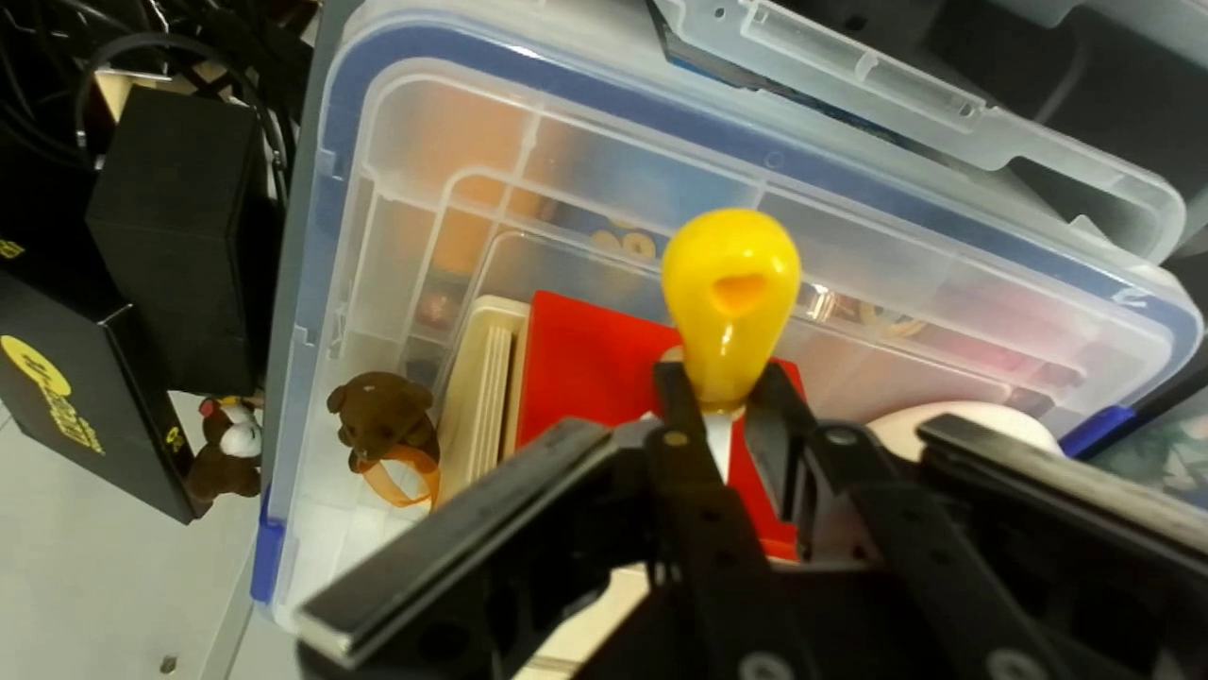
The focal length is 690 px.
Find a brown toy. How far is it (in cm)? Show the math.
Position in the image: (379, 402)
Opposite edges: (341, 425), (426, 413)
Size in the image = √((426 − 341)² + (425 − 413)²) = 86 px
True size ≈ 3.4 cm
Depth = focal length × true size / size in the image = 690 × 3.4 / 86 = 27.3 cm
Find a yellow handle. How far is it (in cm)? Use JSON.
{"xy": [731, 263], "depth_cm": 14.2}
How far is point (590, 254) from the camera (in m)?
0.267
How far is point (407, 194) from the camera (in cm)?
24.6
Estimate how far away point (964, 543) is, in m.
0.092
